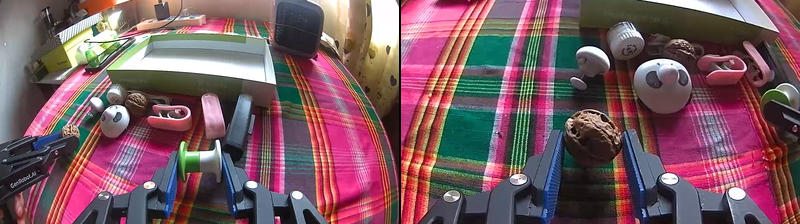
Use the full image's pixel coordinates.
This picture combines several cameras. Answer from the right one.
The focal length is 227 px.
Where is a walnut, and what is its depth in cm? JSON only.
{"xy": [592, 137], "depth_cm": 10.7}
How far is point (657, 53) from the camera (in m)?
0.185
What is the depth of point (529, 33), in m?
0.192
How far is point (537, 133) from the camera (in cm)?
13.5
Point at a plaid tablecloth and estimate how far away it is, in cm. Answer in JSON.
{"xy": [453, 86], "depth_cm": 14.7}
